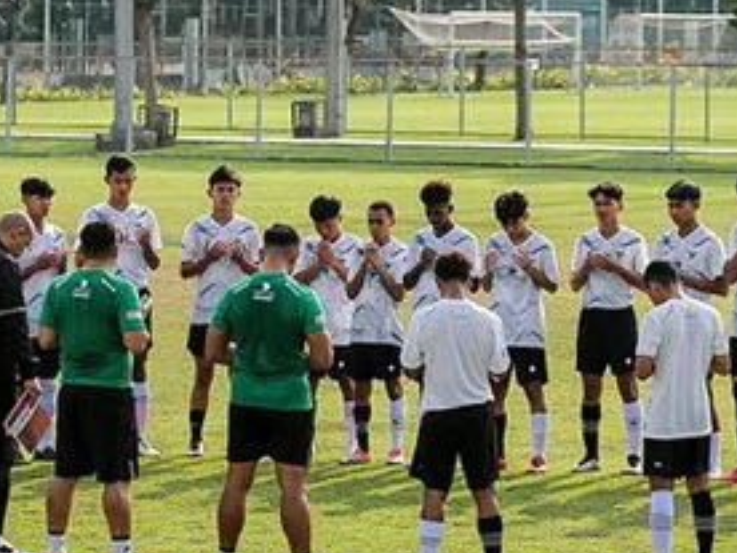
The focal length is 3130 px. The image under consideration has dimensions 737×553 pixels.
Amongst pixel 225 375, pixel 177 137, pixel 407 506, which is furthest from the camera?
pixel 177 137

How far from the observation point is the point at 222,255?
69.0 ft

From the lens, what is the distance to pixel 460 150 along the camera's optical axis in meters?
61.4

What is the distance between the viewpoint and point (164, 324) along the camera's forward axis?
30238 mm

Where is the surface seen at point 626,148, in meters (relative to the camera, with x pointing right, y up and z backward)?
(5.13, 2.55, -62.24)

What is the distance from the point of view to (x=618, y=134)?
71.5m

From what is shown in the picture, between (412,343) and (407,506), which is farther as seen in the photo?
(407,506)

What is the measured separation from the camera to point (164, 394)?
25.4 metres

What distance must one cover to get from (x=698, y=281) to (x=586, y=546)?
2825 mm

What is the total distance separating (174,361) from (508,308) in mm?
6771

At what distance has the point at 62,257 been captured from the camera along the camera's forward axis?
20877mm

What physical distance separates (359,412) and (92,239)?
5.45 metres

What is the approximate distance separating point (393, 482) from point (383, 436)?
2272mm

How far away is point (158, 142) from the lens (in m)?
62.5

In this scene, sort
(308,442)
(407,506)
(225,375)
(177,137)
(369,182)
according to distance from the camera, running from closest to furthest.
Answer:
1. (308,442)
2. (407,506)
3. (225,375)
4. (369,182)
5. (177,137)

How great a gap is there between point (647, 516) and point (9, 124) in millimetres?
42801

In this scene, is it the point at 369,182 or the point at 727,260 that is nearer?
the point at 727,260

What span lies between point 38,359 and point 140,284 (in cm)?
238

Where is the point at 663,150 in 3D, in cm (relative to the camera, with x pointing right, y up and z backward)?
(578, 246, -6120)

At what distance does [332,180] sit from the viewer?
5172cm

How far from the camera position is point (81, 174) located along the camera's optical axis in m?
52.6

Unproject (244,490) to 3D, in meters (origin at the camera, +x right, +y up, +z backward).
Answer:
(-0.66, -1.14, -16.80)

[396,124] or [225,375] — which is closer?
[225,375]
